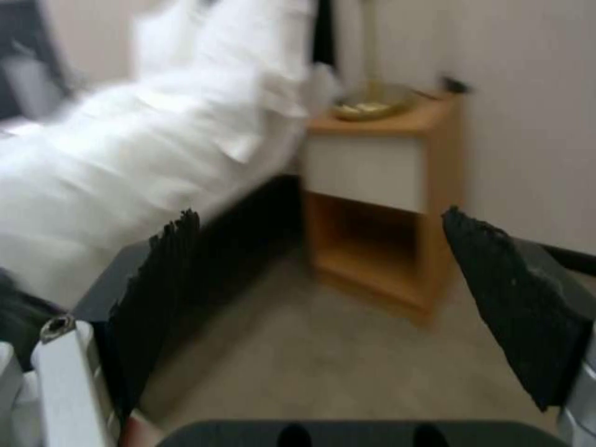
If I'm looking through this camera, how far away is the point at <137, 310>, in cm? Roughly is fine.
8

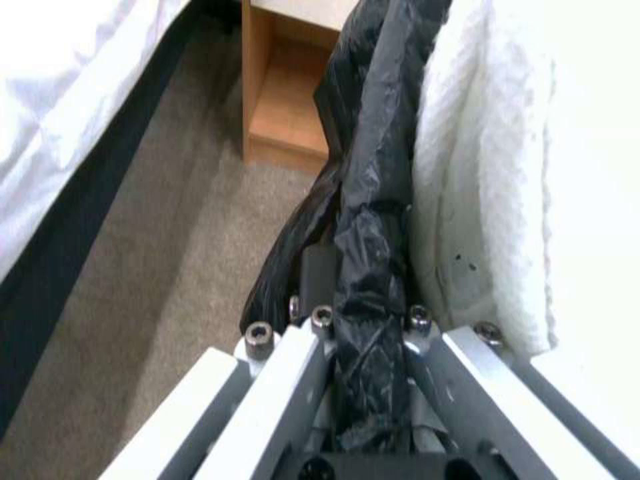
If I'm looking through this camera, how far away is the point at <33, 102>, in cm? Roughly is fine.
17

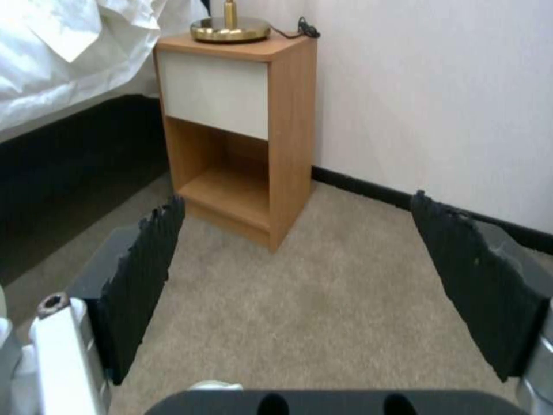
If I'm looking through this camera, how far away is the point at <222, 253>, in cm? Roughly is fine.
87

